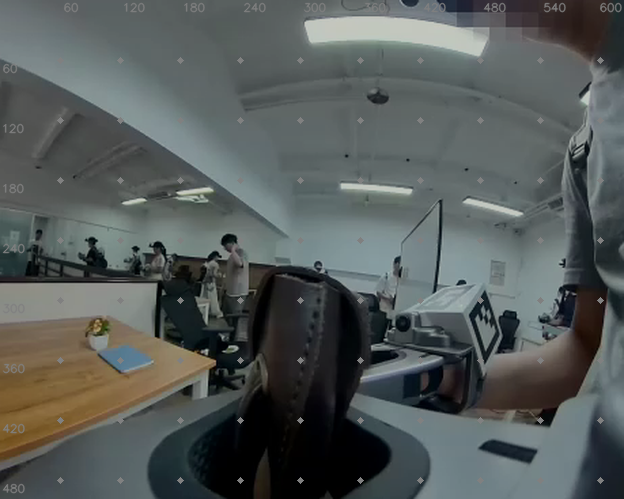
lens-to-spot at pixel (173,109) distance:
1.51 m.
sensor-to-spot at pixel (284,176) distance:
4.27 m.
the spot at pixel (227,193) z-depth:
2.55 m.
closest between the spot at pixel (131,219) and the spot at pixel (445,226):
The spot at pixel (445,226).
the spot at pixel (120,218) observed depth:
5.18 m.
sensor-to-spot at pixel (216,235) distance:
5.31 m.
